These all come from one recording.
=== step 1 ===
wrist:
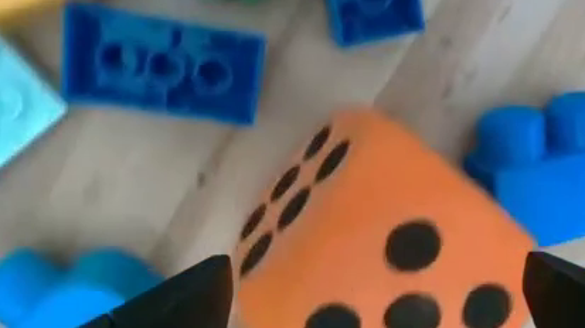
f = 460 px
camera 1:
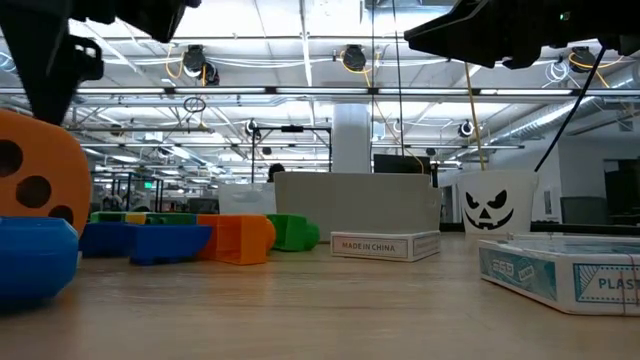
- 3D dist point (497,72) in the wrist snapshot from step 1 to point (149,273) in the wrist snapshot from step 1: 17.9 centimeters.
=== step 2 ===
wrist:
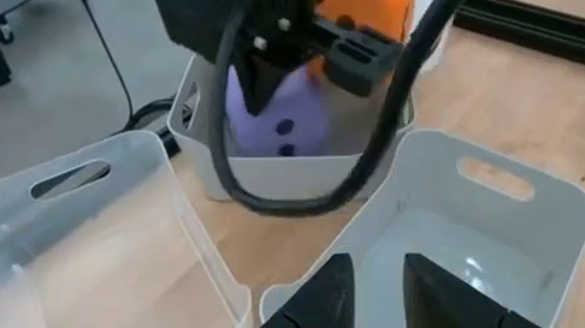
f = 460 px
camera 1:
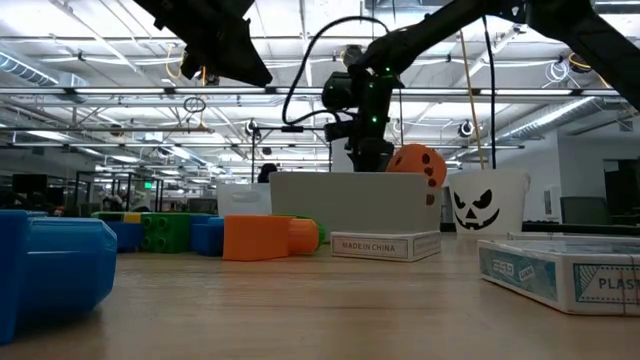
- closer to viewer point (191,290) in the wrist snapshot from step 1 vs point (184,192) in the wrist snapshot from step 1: Point (191,290) in the wrist snapshot from step 1.
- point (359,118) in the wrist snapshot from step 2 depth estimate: 42.1 centimeters.
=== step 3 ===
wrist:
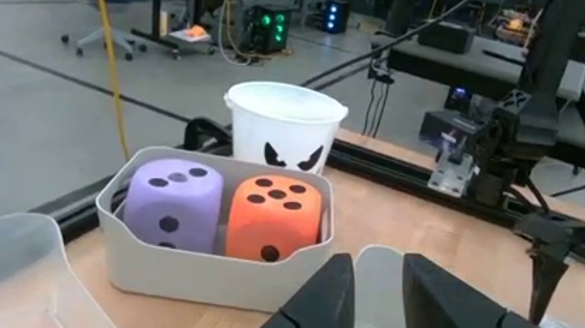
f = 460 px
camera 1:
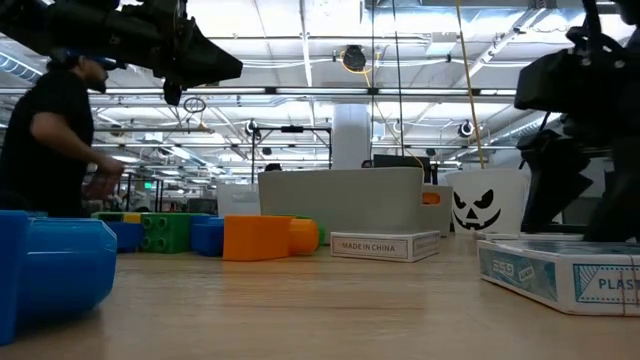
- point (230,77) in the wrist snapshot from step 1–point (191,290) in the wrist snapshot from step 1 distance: 10.2 centimeters.
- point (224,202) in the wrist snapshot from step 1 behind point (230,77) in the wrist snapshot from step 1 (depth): 3.8 centimeters.
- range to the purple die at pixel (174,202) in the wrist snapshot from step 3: 40.1 centimeters.
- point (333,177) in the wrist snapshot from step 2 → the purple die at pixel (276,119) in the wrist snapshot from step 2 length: 7.2 centimeters.
